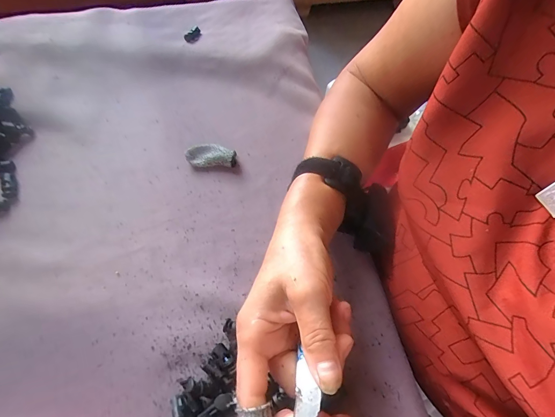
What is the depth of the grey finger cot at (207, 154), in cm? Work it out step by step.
Opposite edges: (185, 156), (236, 155)
Actual span ≈ 5.9 cm
Span in pixels = √((236 - 185)² + (156 - 155)²) = 51 px
Focal length ≈ 330 px
Distance from the camera = focal length · actual span / span in pixels = 330 · 5.9 / 51 = 38.2 cm
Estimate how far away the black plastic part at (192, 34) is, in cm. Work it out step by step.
Opposite edges: (186, 41), (200, 29)
Actual span ≈ 2.7 cm
Span in pixels = √((200 - 186)² + (41 - 29)²) = 18 px
Distance from the camera = focal length · actual span / span in pixels = 330 · 2.7 / 18 = 49.5 cm
